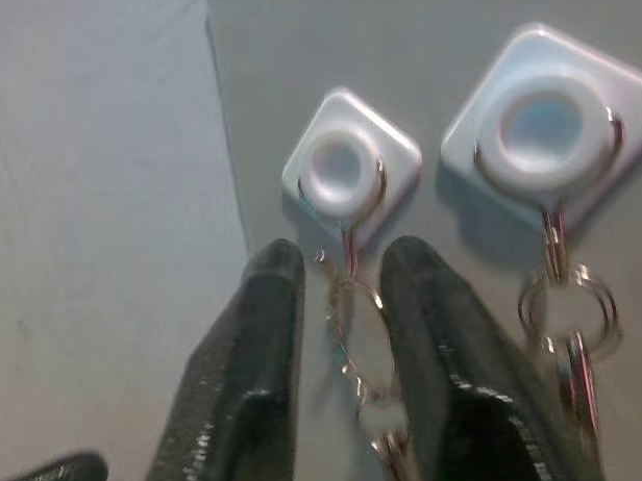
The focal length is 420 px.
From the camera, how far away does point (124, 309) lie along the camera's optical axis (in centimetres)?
21.0

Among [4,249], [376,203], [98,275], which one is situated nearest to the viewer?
[376,203]

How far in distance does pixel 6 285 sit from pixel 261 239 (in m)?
0.233

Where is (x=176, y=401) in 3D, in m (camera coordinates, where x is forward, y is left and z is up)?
(0.061, 0.021, -0.023)

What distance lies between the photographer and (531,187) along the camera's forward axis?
0.093 m

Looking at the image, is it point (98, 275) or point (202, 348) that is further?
point (98, 275)

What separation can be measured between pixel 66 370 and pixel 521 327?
258mm

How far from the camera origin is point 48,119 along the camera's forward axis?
222mm

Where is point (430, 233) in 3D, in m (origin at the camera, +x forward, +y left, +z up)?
(0.115, -0.030, 0.002)

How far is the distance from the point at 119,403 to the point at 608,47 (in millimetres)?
252

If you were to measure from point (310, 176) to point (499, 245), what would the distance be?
0.185 ft

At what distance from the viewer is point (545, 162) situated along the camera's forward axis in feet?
0.302

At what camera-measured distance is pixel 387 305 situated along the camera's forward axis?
0.355ft

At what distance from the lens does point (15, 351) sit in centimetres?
28.7

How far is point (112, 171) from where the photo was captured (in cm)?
20.0

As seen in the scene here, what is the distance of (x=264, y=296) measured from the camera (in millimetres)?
73

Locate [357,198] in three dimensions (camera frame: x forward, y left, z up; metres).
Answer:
(0.120, -0.011, 0.012)

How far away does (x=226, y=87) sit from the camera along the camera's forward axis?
0.151 metres

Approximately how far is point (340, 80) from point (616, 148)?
0.072 meters

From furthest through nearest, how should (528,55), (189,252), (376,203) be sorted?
1. (189,252)
2. (376,203)
3. (528,55)

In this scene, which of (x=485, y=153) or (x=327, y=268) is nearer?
(x=485, y=153)

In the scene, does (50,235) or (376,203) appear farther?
(50,235)

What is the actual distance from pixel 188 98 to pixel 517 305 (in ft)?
0.456
